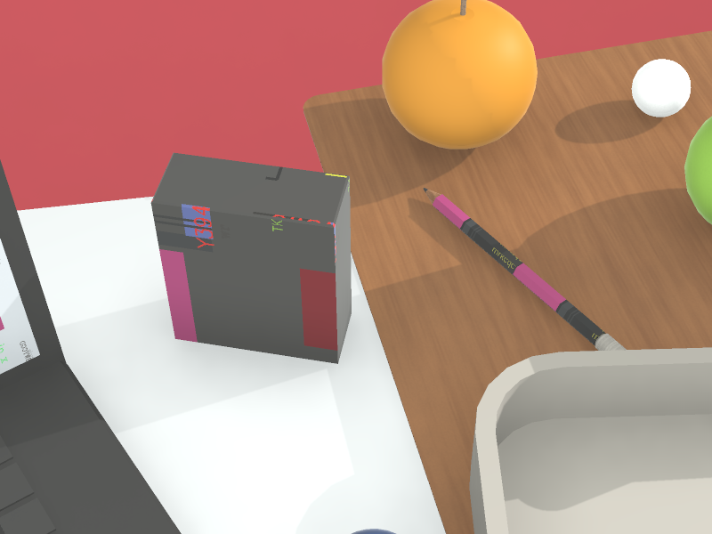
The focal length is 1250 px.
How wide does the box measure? Approx. 3.0 inches
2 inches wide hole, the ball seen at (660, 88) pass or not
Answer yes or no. Yes
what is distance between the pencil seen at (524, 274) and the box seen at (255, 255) Approx. 5.1 inches
